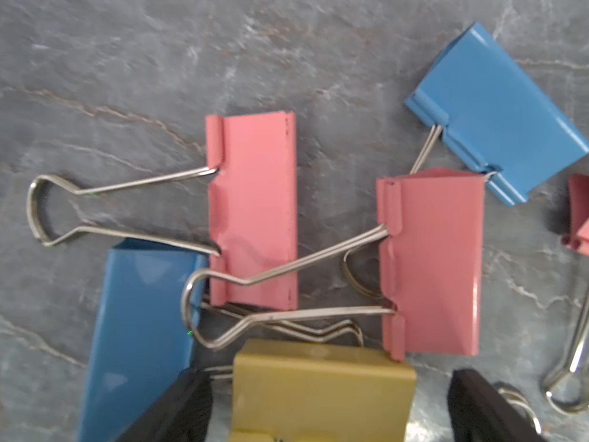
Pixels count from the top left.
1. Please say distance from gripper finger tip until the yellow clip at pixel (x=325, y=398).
~0.4 cm
